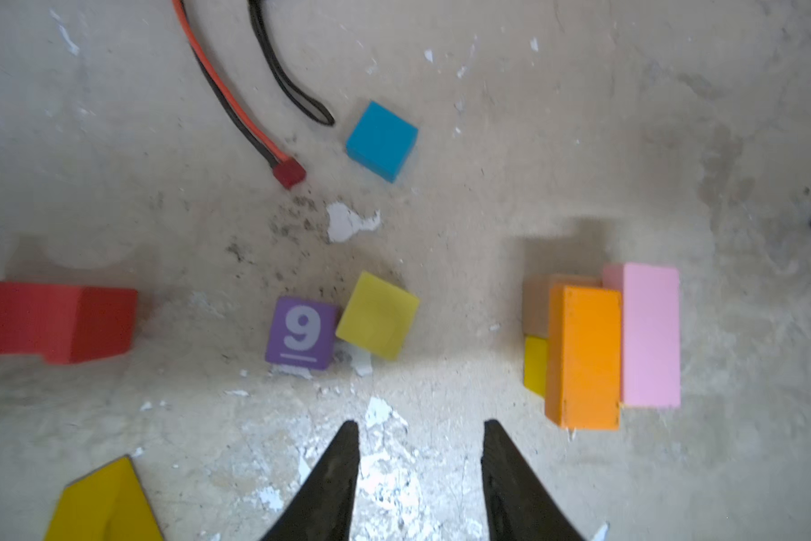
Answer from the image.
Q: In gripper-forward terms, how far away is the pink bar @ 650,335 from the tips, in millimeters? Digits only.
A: 50
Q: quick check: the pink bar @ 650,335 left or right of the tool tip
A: right
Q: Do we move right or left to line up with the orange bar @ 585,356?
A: right
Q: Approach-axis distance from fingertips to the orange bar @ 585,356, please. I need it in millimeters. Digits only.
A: 43
